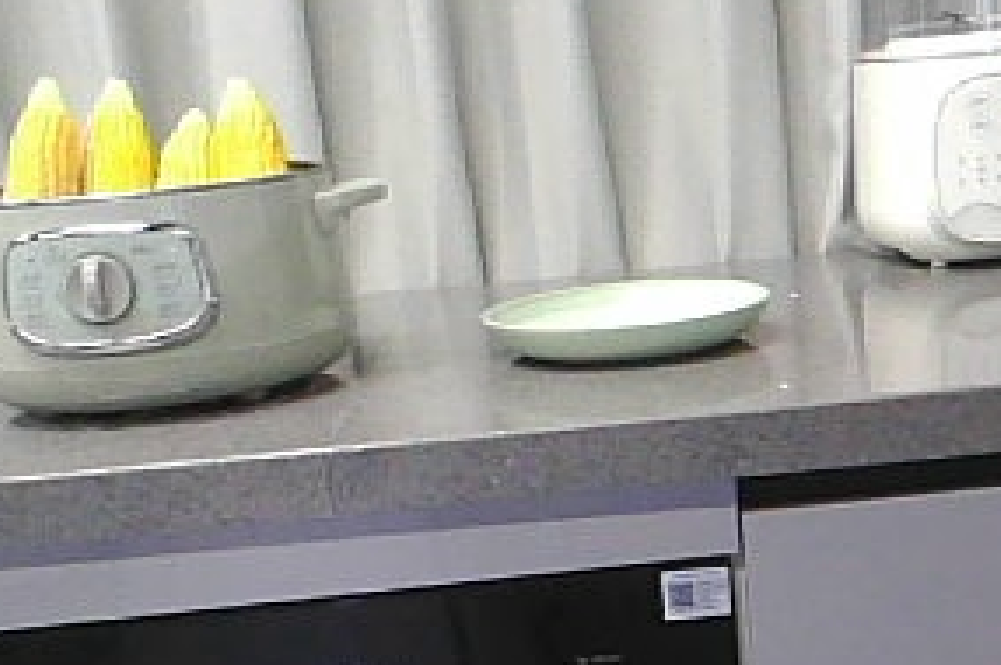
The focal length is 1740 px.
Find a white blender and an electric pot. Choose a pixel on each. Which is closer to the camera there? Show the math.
White blender: at (988, 57), depth ~ 137.5 cm
Electric pot: at (162, 295), depth ~ 103.2 cm
Depths: 103.2 < 137.5
Closer to the camera: electric pot
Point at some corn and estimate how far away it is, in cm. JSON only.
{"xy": [124, 162], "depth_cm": 118.2}
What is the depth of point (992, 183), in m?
1.389
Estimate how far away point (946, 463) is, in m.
1.013
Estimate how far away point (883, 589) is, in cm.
103.2
